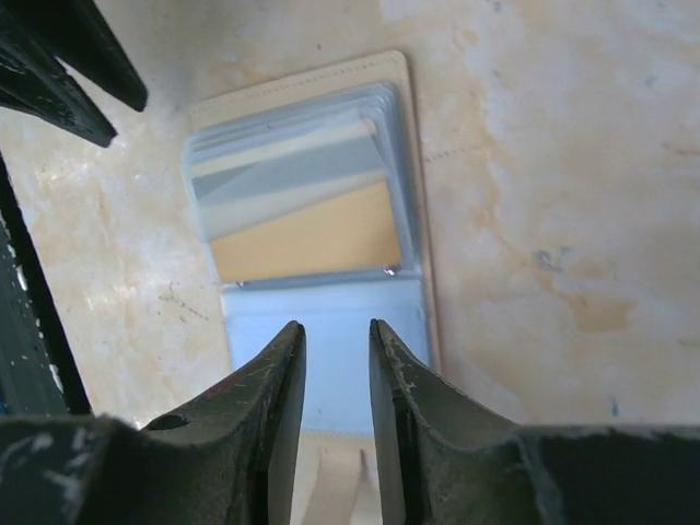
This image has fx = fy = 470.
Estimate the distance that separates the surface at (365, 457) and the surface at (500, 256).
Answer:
It's about 10.8 cm.
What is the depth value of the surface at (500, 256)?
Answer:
I'd say 17.5 cm.
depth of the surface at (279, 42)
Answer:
Roughly 19.6 cm from the viewpoint.
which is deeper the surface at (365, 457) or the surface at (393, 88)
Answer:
The surface at (365, 457).
